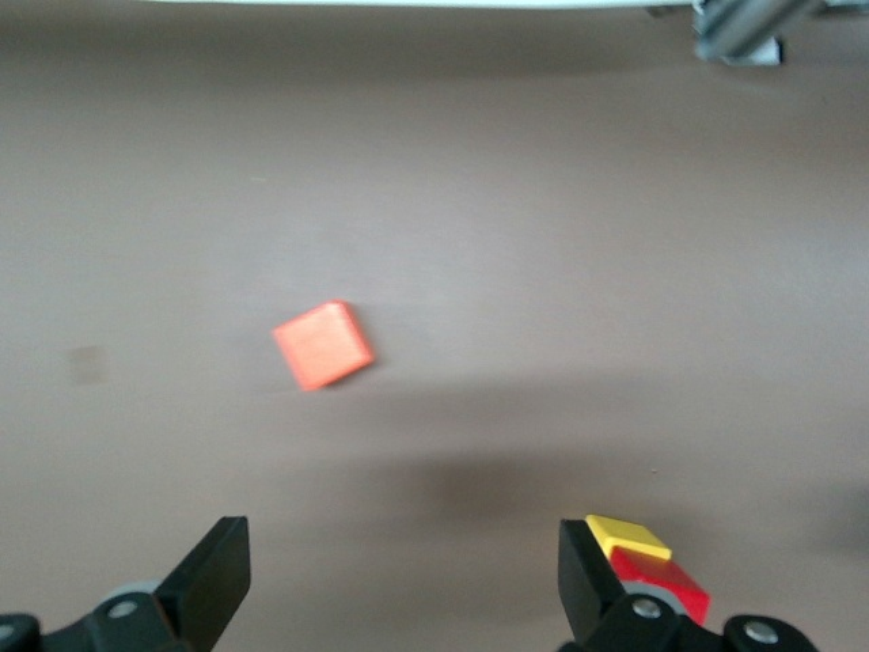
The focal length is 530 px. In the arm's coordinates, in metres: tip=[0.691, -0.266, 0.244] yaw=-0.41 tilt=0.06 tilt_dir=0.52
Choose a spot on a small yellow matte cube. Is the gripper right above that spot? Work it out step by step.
Small yellow matte cube: at (614, 533)
Going straight down, the gripper lands at: (414, 398)
Gap right in the image ≈ 0.150 m
Gap up in the image ≈ -0.101 m
Image right, in the arm's axes = (cos(yaw), sin(yaw)) = (cos(-0.41), sin(-0.41)) = (0.917, -0.399)
Image up, in the arm's axes = (-sin(yaw), cos(yaw)) = (0.399, 0.917)
Move = gap right * image right + gap up * image up = 0.150 * (0.917, -0.399) + (-0.101) * (0.399, 0.917) = (0.097, -0.152) m
Target = tip + move = (0.691, -0.266) + (0.097, -0.152) = (0.788, -0.418) m
Distance to move = sqrt(0.097^2 + (-0.152)^2) = 0.180 m
Lined up (within 0.02 m)? 0.180 >= 0.02, so no
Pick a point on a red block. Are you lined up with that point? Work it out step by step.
Red block: at (634, 567)
Going straight down, the gripper lands at: (414, 398)
Gap right in the image ≈ 0.148 m
Gap up in the image ≈ -0.107 m
Image right, in the arm's axes = (cos(yaw), sin(yaw)) = (cos(-0.41), sin(-0.41)) = (0.917, -0.399)
Image up, in the arm's axes = (-sin(yaw), cos(yaw)) = (0.399, 0.917)
Move = gap right * image right + gap up * image up = 0.148 * (0.917, -0.399) + (-0.107) * (0.399, 0.917) = (0.093, -0.157) m
Target = tip + move = (0.691, -0.266) + (0.093, -0.157) = (0.784, -0.423) m
Distance to move = sqrt(0.093^2 + (-0.157)^2) = 0.182 m
Lined up (within 0.02 m)? 0.182 >= 0.02, so no
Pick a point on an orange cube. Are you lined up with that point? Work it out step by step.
Orange cube: at (323, 347)
Going straight down, the gripper lands at: (414, 398)
Gap right in the image ≈ -0.062 m
Gap up in the image ≈ 0.046 m
Image right, in the arm's axes = (cos(yaw), sin(yaw)) = (cos(-0.41), sin(-0.41)) = (0.917, -0.399)
Image up, in the arm's axes = (-sin(yaw), cos(yaw)) = (0.399, 0.917)
Move = gap right * image right + gap up * image up = -0.062 * (0.917, -0.399) + 0.046 * (0.399, 0.917) = (-0.038, 0.067) m
Target = tip + move = (0.691, -0.266) + (-0.038, 0.067) = (0.653, -0.199) m
Distance to move = sqrt((-0.038)^2 + 0.067^2) = 0.077 m
Lined up (within 0.02 m)? 0.077 >= 0.02, so no
